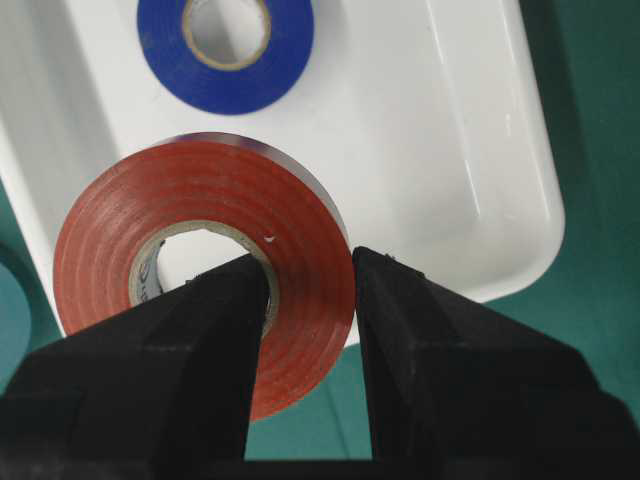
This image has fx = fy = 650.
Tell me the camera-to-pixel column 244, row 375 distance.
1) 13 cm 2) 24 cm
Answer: 1
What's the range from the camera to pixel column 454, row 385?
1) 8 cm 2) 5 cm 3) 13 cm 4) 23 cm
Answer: 1
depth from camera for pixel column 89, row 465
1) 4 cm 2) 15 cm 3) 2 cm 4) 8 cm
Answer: 4
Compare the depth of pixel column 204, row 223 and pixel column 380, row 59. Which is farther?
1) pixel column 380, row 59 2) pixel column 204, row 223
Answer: 1
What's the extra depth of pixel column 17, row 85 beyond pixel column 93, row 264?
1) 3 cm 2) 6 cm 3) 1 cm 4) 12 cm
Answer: 4
